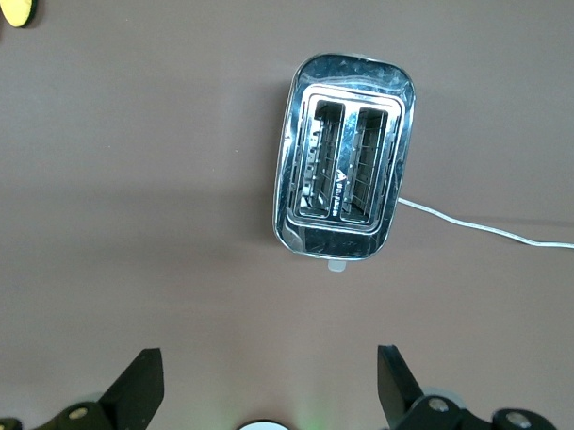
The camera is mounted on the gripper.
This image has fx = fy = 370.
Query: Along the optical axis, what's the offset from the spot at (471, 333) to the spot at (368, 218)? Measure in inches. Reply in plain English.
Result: -8.9 inches.
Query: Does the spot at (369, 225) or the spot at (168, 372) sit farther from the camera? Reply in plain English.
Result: The spot at (168, 372) sits farther back.
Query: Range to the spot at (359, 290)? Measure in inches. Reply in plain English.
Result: It's 26.3 inches away.
